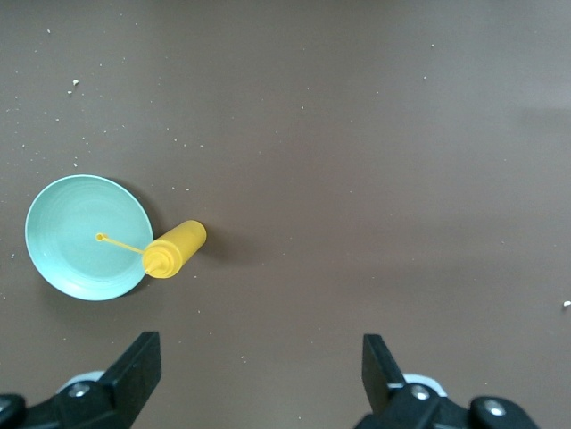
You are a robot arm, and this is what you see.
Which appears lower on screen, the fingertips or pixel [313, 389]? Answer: In the image, pixel [313, 389] appears lower than the fingertips.
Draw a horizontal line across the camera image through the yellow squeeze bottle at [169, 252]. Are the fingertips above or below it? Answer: The fingertips appear below the yellow squeeze bottle at [169, 252] in the camera image.
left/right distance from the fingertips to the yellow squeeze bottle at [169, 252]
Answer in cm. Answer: My estimate is 12.6 centimetres to the left.
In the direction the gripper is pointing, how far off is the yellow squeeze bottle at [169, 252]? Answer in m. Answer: 0.246 metres along the approach axis.
